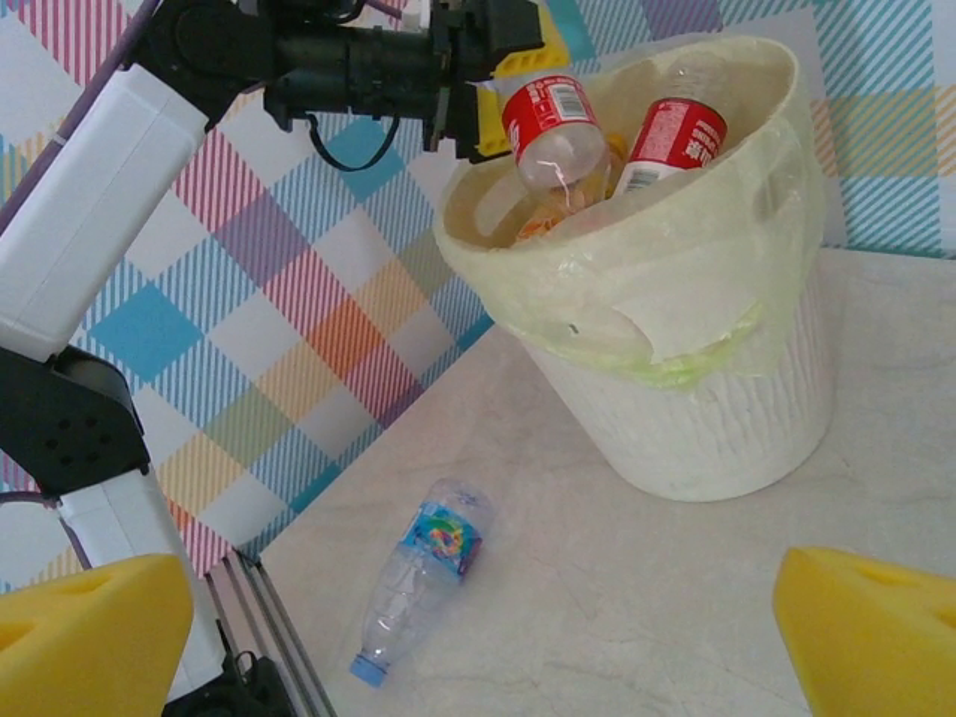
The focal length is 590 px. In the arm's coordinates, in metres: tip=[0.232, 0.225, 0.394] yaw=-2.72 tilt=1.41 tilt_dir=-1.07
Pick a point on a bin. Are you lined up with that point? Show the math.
Bin: pixel (717, 404)
Spot straight below the gripper: below the picture
Error right in the picture: about 0.067 m
Error up in the picture: about 0.260 m
Picture right, in the arm's axes = (cos(yaw), sin(yaw)) = (cos(-2.72), sin(-2.72)) = (-0.912, -0.409)
Picture up, in the arm's axes = (-sin(yaw), cos(yaw)) = (0.409, -0.912)
Move = error right * picture right + error up * picture up = 0.067 * (-0.912, -0.409) + 0.260 * (0.409, -0.912) = (0.045, -0.265) m
Goal = tip + move = (0.232, 0.225) + (0.045, -0.265) = (0.277, -0.040) m
Distance to move = sqrt(0.045^2 + (-0.265)^2) = 0.269 m
Lined up (within 0.02 m)? 0.269 >= 0.02, so no
